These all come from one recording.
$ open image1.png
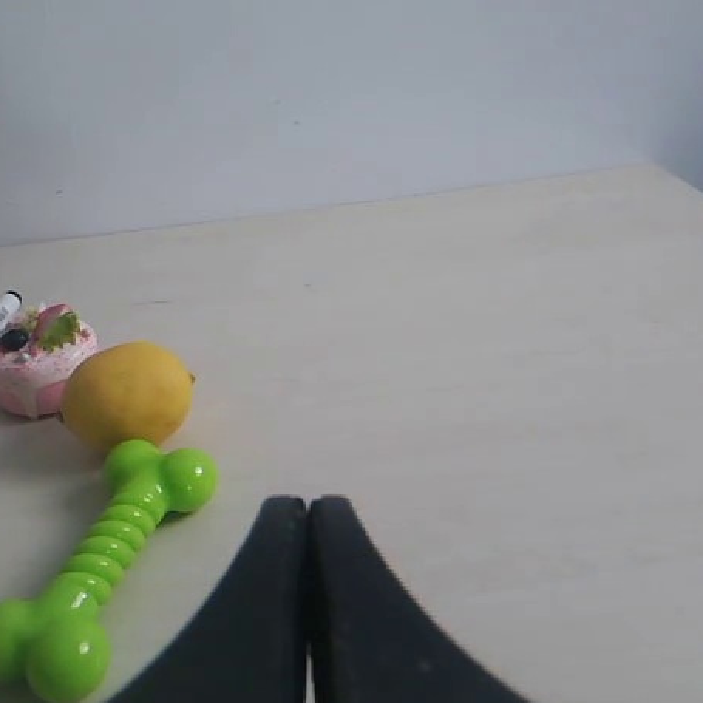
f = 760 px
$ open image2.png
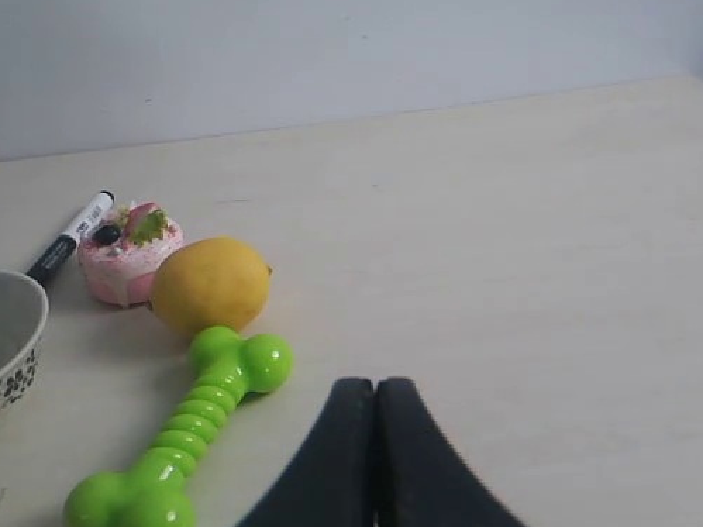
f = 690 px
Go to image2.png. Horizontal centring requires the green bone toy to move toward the right.
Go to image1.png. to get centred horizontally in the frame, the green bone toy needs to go right.
